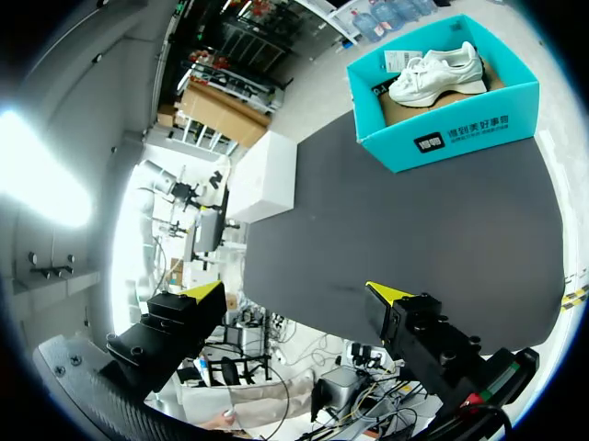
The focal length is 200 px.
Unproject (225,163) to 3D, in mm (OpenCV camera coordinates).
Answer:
(-338, -260, 889)

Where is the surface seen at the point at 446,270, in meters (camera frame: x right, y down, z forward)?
(0.292, 0.105, 0.280)

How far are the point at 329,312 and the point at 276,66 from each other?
17.086 ft

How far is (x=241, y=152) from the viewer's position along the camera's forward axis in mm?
4217

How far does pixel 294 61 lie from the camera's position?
3.324 metres

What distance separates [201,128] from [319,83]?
3.240m

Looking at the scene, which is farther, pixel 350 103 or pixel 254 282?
pixel 350 103

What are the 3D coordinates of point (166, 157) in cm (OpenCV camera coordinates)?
(-330.8, -150.4, 404.8)

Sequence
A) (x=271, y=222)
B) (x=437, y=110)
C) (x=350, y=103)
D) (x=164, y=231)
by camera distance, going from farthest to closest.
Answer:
1. (x=350, y=103)
2. (x=164, y=231)
3. (x=271, y=222)
4. (x=437, y=110)

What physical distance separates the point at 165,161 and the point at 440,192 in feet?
17.602

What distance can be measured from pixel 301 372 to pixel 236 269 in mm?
1971

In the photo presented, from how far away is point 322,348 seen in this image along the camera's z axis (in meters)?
1.315

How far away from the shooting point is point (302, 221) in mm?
675

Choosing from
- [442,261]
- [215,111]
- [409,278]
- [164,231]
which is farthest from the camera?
[215,111]

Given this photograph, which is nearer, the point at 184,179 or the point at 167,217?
the point at 167,217

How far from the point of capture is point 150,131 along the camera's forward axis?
3725 mm

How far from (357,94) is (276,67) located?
4.878m

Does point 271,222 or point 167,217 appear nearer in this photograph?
point 271,222

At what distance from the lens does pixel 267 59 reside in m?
3.402

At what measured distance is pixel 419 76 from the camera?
0.952 feet

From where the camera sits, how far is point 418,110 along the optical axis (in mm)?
373

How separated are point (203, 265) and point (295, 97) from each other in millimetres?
3504

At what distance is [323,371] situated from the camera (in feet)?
4.017
